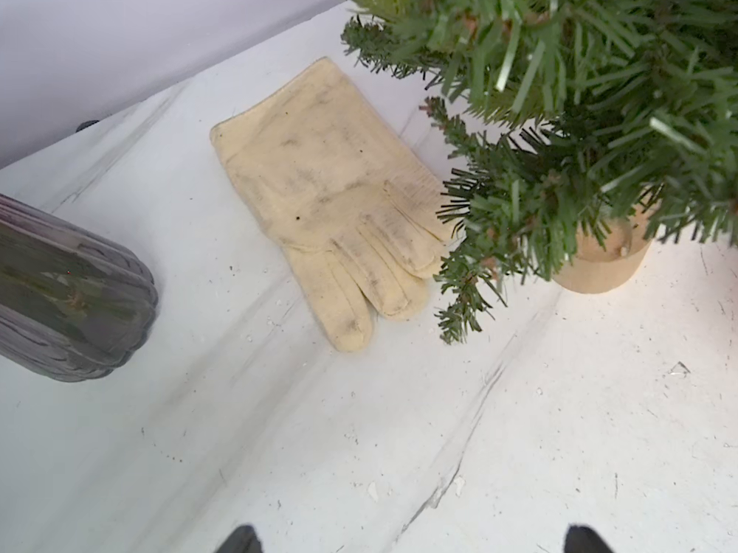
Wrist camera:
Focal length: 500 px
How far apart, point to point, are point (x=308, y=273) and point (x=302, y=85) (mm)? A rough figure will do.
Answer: Around 180 millimetres, point to point.
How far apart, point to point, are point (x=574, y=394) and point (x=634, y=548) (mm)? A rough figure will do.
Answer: Around 88 millimetres, point to point.
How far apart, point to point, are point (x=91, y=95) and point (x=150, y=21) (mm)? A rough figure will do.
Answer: Around 100 millimetres, point to point.
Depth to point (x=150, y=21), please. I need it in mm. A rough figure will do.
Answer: The depth is 504 millimetres.
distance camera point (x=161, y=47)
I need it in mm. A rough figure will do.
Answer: About 529 millimetres from the camera.
